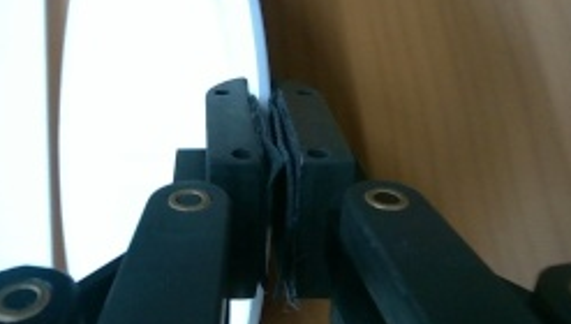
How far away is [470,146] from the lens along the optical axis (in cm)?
12.0

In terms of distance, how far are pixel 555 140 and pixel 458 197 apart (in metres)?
0.024

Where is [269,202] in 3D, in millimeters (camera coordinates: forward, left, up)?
(95, 3, -8)

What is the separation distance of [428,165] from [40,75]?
29.1 centimetres

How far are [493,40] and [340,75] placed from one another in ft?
0.139

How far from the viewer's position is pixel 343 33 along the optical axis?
146mm

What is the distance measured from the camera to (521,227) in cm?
11.2

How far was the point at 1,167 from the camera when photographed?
38.1cm

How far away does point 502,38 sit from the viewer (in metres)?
0.116

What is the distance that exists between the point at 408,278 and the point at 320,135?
1.45 inches

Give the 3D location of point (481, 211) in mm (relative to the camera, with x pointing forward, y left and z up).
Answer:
(118, -43, -11)

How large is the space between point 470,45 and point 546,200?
0.038m

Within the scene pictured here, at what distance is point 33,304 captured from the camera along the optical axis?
5.8cm

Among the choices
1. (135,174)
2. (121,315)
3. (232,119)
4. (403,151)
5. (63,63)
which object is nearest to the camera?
(121,315)

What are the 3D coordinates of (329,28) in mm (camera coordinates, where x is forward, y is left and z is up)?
(150, -12, 39)

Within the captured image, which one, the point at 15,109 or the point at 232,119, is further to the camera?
the point at 15,109

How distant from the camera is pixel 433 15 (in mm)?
127

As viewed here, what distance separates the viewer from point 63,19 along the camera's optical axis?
273mm

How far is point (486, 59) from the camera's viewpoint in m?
0.118

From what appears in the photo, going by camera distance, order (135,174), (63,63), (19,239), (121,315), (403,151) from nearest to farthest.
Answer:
(121,315), (403,151), (135,174), (63,63), (19,239)

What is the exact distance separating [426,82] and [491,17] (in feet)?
0.066

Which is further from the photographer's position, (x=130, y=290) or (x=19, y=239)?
(x=19, y=239)

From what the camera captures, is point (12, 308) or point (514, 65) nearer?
point (12, 308)
